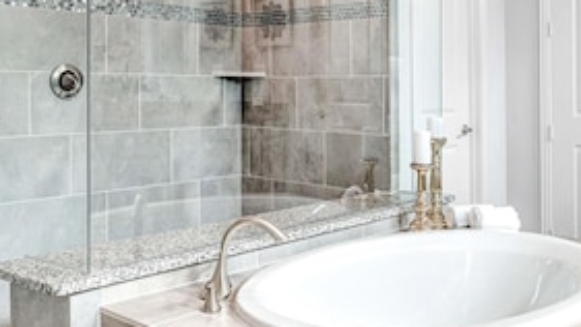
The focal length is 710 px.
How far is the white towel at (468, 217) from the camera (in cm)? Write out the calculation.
Endpoints: (442, 212), (487, 212)
Real size ≈ 16.5 cm
Size in the image = 487 - 442 = 45 px
Distance = focal length · real size / size in the image = 710 · 16.5 / 45 = 260.3 cm
